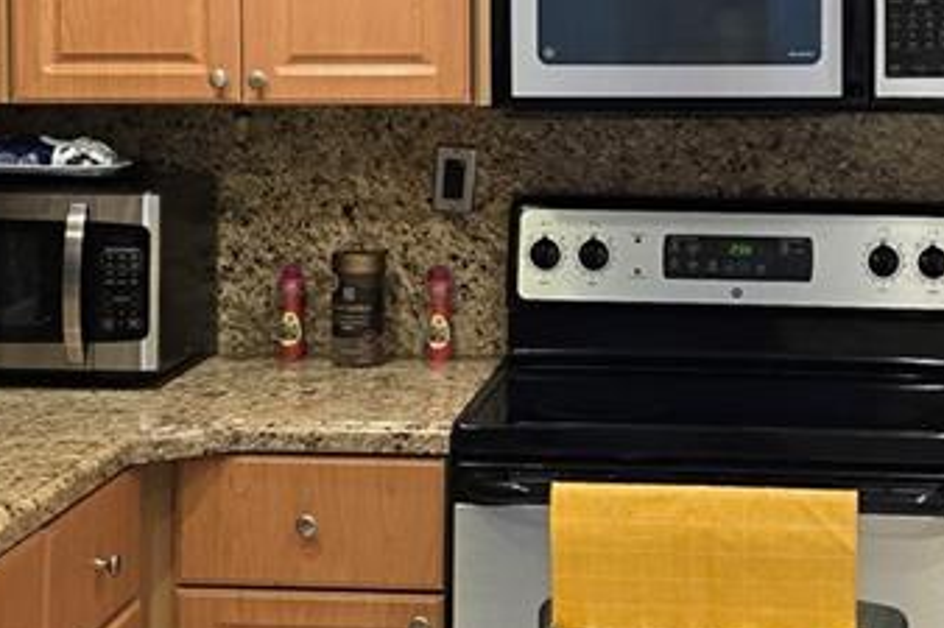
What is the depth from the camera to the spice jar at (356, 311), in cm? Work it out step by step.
Edges: (359, 243), (359, 364)
Actual size parallel to the image plane ≈ 20.7 cm
Size in the image = 364 - 243 = 121 px
Focal length ≈ 2020 px
Depth = focal length · actual size / size in the image = 2020 · 20.7 / 121 = 345.6 cm
